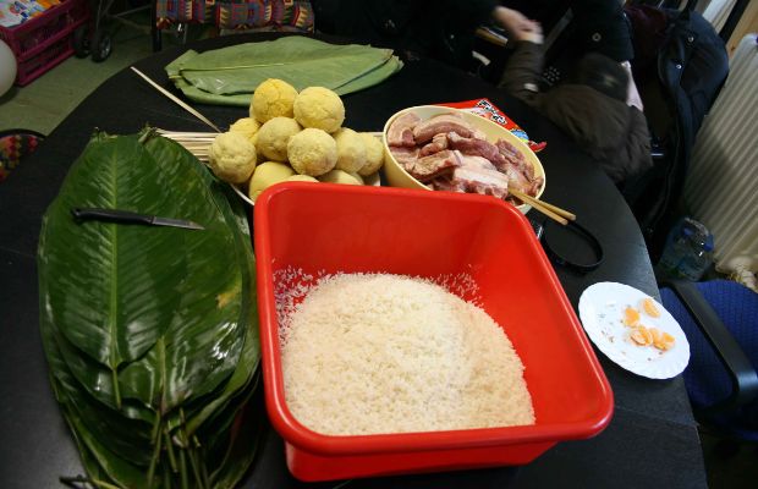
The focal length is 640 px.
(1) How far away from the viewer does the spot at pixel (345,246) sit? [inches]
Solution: 32.8
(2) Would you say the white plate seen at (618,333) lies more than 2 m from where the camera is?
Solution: no
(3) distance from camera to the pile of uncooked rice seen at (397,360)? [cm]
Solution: 70.6
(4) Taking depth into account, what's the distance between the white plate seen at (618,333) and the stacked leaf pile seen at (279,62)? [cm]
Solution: 78.1
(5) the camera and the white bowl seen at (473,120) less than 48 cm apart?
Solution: no
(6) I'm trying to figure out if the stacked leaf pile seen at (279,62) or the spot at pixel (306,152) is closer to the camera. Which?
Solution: spot at pixel (306,152)
